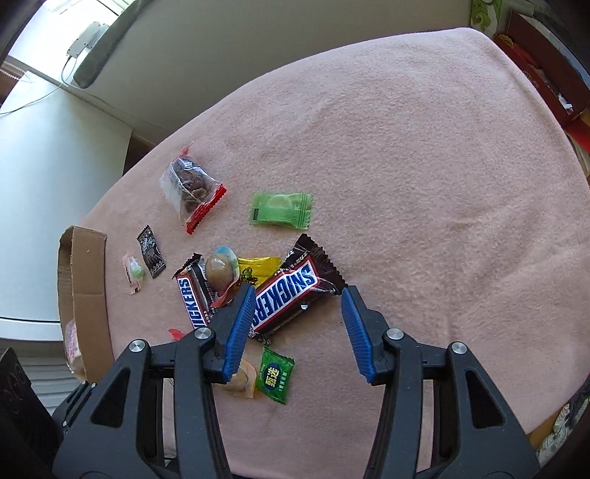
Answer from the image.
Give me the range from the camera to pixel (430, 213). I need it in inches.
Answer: I'd estimate 4.8 inches.
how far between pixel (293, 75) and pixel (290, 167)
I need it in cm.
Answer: Somewhere around 10.2 centimetres.
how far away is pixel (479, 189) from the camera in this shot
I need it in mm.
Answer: That's 111 millimetres.
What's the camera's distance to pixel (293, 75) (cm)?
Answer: I'd estimate 17.9 centimetres.
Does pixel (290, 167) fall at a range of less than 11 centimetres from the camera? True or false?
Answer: False
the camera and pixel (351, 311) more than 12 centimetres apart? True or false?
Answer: False
